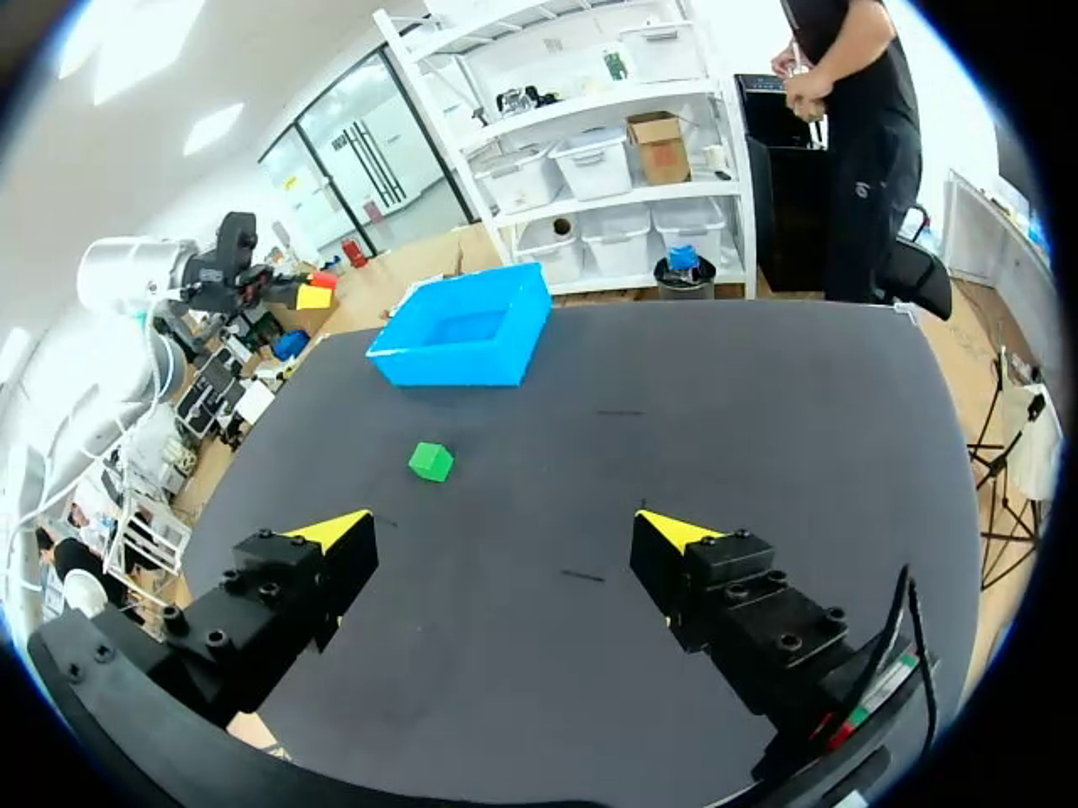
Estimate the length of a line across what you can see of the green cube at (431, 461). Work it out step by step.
Physical size ≈ 4.5 cm
Endpoints: (412, 455), (452, 468)
Apparent size = √((452 - 412)² + (468 - 455)²) = 42 px
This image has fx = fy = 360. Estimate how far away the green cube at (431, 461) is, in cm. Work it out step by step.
Depth = focal length × physical size / apparent size = 360 × 4.5 / 42 = 38.6 cm
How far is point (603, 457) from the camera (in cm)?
31.3
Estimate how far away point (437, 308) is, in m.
0.582
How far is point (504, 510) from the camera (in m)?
0.314
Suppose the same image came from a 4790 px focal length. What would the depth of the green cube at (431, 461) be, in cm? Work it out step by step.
Depth = focal length × physical size / apparent size = 4790 × 4.5 / 42 = 513.2 cm
